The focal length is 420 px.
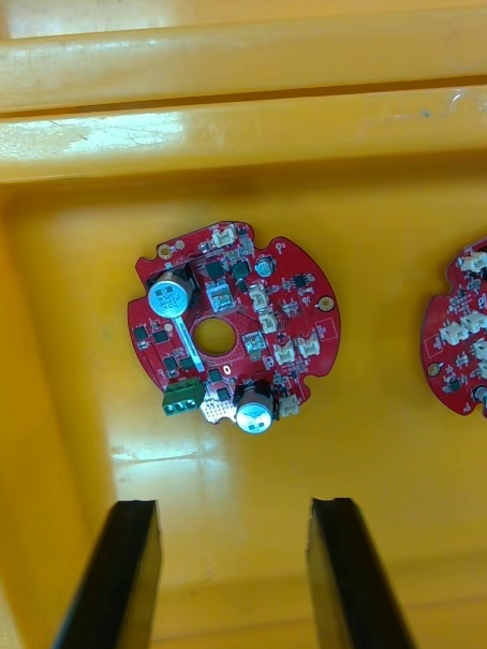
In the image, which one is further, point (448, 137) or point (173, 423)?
point (173, 423)

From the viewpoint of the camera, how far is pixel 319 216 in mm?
177

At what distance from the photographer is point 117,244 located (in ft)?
0.571

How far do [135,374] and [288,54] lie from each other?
145 mm

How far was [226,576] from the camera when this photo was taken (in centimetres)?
24.7

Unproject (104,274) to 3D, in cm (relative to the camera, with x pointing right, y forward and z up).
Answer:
(-5.9, 17.8, 2.2)

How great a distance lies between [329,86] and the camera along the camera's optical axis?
0.102 meters

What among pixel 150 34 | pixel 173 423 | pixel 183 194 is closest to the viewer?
pixel 150 34

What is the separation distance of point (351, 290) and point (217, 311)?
0.061 meters

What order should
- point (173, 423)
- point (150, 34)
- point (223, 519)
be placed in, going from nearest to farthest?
point (150, 34)
point (173, 423)
point (223, 519)

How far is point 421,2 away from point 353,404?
17.0cm

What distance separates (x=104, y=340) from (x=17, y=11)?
0.127 meters

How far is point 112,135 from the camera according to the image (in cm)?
10.3

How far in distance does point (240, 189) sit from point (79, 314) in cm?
8.8

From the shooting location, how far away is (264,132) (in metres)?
0.105

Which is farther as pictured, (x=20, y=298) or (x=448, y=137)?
(x=20, y=298)

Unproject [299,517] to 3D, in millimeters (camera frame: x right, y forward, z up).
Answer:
(31, 235, -107)

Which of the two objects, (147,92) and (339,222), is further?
(339,222)

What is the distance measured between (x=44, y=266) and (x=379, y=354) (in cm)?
15.6

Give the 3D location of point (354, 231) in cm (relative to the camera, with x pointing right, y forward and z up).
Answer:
(4.8, 18.0, 4.0)

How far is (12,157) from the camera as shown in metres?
0.102

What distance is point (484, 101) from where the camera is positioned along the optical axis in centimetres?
10.6

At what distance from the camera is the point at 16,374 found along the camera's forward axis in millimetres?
170
